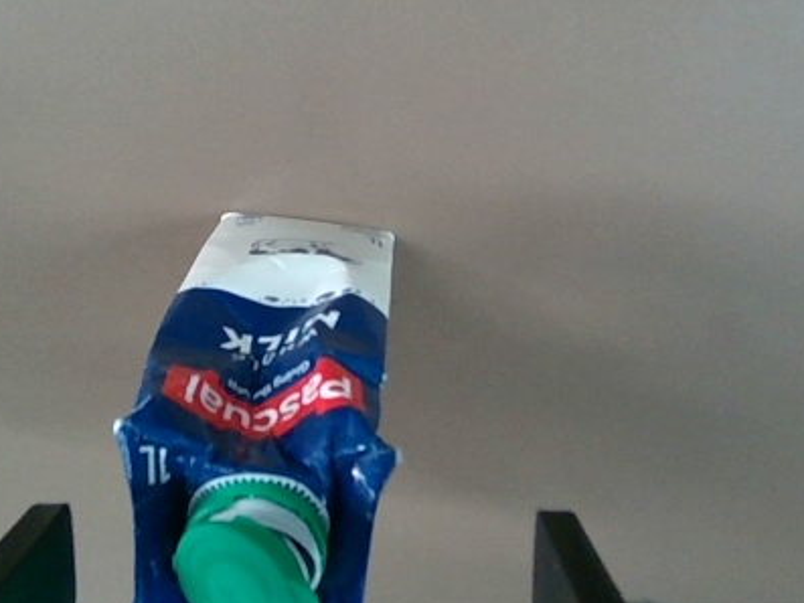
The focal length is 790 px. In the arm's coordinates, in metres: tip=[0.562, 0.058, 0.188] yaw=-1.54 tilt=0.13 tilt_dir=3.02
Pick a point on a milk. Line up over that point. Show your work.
Milk: pixel (254, 444)
Where the gripper would land: (311, 528)
Offset right in the picture ≈ -0.014 m
Offset up in the picture ≈ 0.010 m
Picture right, in the arm's axes = (cos(yaw), sin(yaw)) = (cos(-1.54), sin(-1.54)) = (0.031, -1.000)
Picture up, in the arm's axes = (-sin(yaw), cos(yaw)) = (1.000, 0.031)
Move = offset right × picture right + offset up × picture up = -0.014 × (0.031, -1.000) + 0.010 × (1.000, 0.031) = (0.010, 0.014) m
Goal = tip + move = (0.562, 0.058) + (0.010, 0.014) = (0.572, 0.072) m
Distance to move = √(0.010² + 0.014²) = 0.017 m
Lined up before moving (within 0.02 m)? 0.017 < 0.02, so yes
